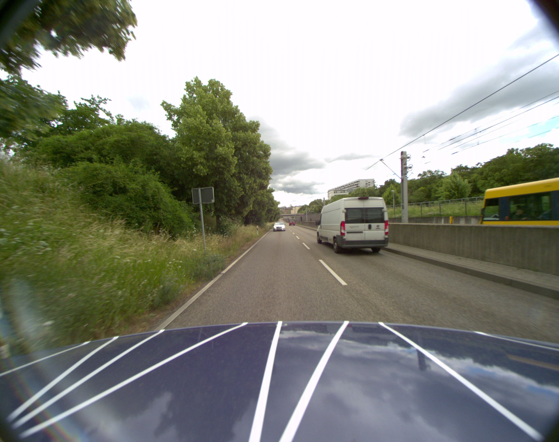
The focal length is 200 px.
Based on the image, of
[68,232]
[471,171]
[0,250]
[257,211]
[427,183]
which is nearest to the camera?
[0,250]

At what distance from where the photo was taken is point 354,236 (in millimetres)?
6756

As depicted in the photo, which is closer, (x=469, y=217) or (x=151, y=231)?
(x=151, y=231)

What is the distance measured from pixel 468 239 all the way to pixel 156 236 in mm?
11854

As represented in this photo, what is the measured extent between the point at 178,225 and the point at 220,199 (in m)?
4.08

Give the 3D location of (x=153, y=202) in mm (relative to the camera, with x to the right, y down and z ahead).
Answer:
(-5490, -875, 8443)

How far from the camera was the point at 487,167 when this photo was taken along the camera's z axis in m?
41.1

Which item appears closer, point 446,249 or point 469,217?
point 446,249

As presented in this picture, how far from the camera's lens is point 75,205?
7.02 m

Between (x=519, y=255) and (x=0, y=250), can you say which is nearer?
(x=0, y=250)

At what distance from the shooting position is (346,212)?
754 cm

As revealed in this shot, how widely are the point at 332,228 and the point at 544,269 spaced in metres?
6.06

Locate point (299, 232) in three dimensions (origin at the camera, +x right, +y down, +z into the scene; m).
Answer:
(2.39, 1.26, 25.58)

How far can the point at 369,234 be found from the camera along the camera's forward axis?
6.67 metres

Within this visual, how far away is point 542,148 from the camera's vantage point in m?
35.4

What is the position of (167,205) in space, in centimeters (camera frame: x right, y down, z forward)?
(-507, -79, 884)

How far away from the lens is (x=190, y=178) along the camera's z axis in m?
12.3

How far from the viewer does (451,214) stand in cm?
1763

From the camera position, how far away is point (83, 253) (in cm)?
433

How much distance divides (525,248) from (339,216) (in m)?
5.00

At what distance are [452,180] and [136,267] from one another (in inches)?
1359

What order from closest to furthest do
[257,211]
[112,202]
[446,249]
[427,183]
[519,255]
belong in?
[519,255] < [446,249] < [112,202] < [257,211] < [427,183]

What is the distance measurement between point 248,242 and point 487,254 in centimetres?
1335
